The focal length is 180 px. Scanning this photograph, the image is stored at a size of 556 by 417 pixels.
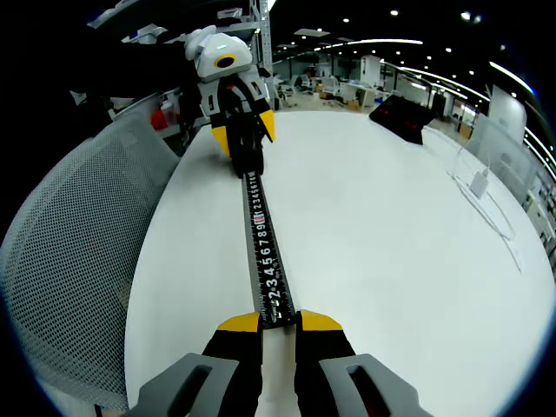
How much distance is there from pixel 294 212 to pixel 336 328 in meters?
0.142

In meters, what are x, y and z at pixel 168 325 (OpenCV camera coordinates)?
(-0.094, 0.088, 0.118)

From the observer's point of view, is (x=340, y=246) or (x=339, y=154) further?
(x=339, y=154)

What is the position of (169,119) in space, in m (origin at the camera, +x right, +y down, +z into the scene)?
(-0.687, -0.640, 0.871)

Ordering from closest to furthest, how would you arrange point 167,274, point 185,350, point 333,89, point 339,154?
point 185,350 < point 167,274 < point 339,154 < point 333,89

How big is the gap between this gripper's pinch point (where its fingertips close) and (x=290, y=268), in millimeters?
38

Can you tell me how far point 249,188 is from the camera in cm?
22.4

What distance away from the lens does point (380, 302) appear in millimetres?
127

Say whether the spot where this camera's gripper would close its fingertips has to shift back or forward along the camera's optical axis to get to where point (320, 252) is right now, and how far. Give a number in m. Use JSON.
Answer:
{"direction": "forward", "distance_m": 0.041}

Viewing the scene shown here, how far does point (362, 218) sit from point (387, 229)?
3.2 cm

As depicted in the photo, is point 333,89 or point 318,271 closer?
point 318,271

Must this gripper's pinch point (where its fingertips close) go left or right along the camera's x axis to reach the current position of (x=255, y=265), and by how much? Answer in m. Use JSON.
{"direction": "left", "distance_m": 0.025}

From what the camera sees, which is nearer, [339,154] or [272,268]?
[272,268]

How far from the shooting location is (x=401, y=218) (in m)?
0.191

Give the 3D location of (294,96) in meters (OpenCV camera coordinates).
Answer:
(0.340, -2.761, 3.385)

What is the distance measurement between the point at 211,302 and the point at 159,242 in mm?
104

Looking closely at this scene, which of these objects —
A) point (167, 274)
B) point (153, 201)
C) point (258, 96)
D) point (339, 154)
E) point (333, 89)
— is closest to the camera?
point (167, 274)

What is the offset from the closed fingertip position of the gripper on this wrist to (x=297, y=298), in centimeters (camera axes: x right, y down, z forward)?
(1.0, -0.1, 1.2)

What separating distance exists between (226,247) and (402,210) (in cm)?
21.7

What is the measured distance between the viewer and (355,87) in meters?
3.060

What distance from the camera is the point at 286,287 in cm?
13.2

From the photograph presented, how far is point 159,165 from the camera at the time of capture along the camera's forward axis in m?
0.286

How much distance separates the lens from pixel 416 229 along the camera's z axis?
6.96 inches

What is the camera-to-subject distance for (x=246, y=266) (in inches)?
6.29

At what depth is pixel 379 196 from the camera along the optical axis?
8.62 inches

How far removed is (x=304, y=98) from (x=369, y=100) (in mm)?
1550

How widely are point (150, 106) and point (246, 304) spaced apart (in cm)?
136.5
